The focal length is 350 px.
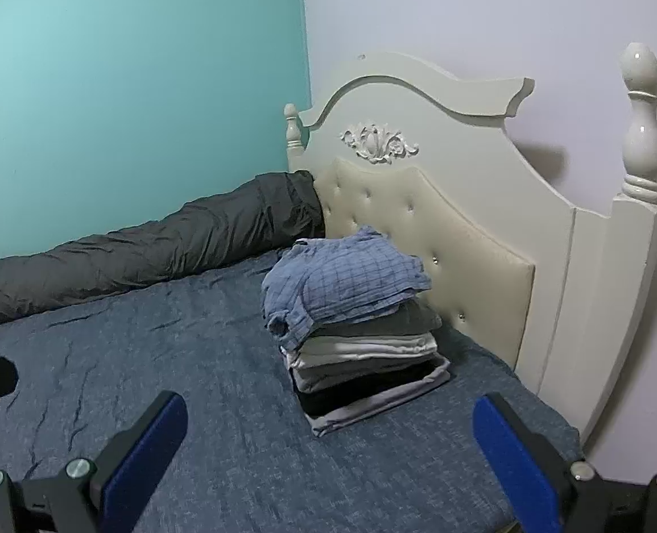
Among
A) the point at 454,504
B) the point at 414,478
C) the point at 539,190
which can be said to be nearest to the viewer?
the point at 454,504

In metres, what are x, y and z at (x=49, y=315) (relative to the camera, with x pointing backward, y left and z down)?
(-0.978, 1.036, 0.157)

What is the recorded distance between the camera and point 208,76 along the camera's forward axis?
129.5cm

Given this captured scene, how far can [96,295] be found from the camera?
1.09 m

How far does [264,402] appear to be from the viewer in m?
0.61

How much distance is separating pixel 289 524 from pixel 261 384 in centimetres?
33.1

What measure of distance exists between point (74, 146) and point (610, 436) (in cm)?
197.3

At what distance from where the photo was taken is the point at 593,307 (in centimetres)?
39.8

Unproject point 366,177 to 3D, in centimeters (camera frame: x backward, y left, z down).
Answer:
(-94.5, -10.4, -24.8)

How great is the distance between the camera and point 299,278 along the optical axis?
1.615 feet

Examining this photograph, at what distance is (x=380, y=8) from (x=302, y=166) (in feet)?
2.50

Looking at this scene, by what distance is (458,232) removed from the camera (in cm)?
64.9

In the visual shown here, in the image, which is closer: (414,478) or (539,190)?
(414,478)

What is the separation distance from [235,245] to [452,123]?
0.89m

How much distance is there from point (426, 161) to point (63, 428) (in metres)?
0.98

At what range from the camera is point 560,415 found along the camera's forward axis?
0.44m

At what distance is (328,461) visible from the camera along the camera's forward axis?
1.507 ft

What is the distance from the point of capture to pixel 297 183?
4.240ft

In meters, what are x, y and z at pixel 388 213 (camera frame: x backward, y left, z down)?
(-0.879, -0.152, -0.136)

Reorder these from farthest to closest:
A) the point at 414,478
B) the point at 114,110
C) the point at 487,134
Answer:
the point at 114,110, the point at 487,134, the point at 414,478

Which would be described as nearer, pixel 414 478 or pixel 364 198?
pixel 414 478

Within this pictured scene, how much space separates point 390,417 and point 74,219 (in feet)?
4.91

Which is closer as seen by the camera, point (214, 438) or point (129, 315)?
point (214, 438)
